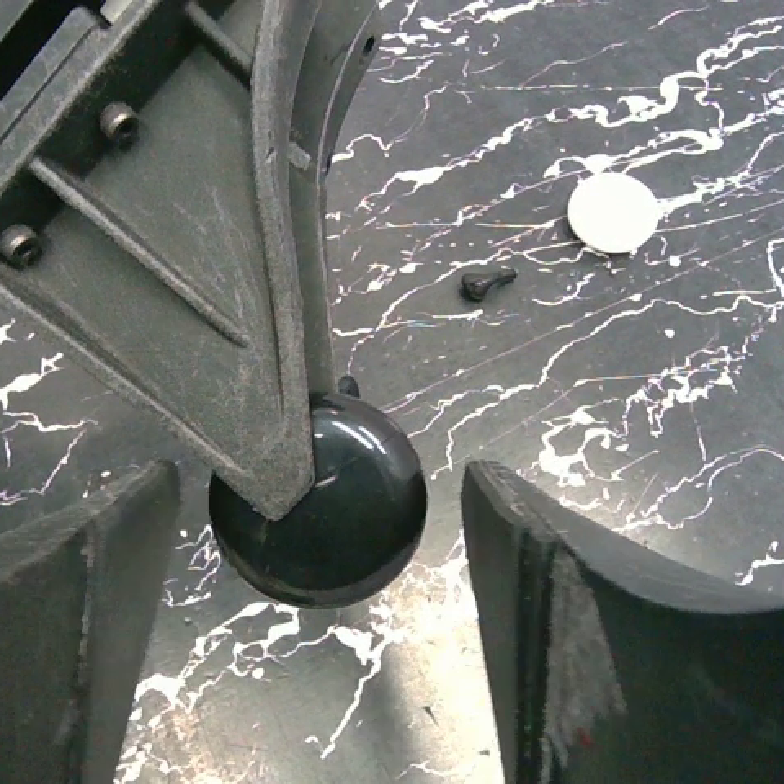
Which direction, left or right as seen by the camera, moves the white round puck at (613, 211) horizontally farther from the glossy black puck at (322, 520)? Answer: right
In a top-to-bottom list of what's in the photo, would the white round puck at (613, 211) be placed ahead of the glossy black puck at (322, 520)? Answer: yes
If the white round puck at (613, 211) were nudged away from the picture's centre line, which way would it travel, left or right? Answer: right
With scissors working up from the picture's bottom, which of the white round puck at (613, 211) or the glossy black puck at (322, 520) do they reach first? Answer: the glossy black puck
